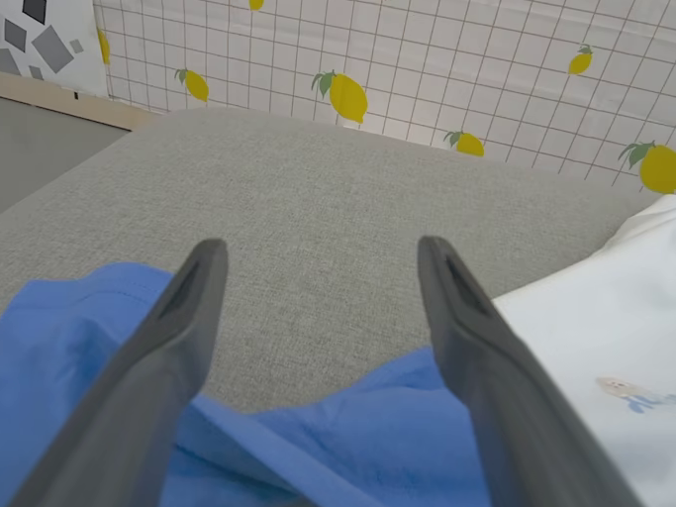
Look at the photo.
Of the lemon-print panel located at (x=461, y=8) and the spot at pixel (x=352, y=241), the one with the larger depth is the lemon-print panel located at (x=461, y=8).
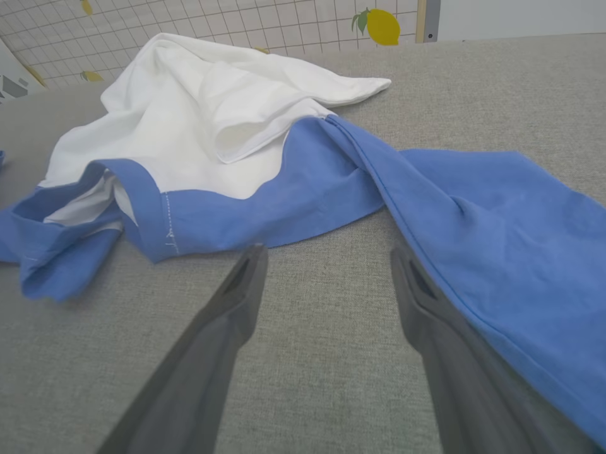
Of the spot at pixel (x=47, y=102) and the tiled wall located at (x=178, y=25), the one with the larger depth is the tiled wall located at (x=178, y=25).
